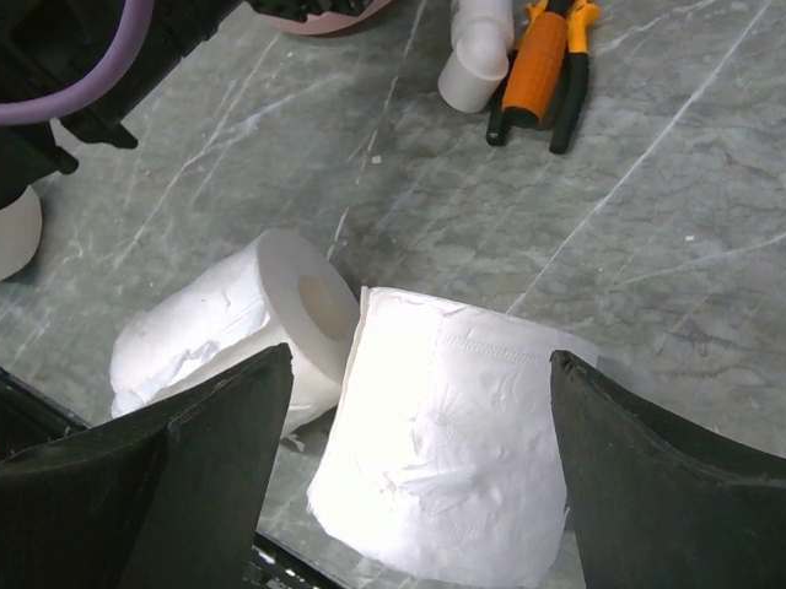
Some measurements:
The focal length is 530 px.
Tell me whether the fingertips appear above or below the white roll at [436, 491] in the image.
above
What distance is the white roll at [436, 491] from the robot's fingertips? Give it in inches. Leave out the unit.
2.8
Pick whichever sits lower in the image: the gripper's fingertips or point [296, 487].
point [296, 487]
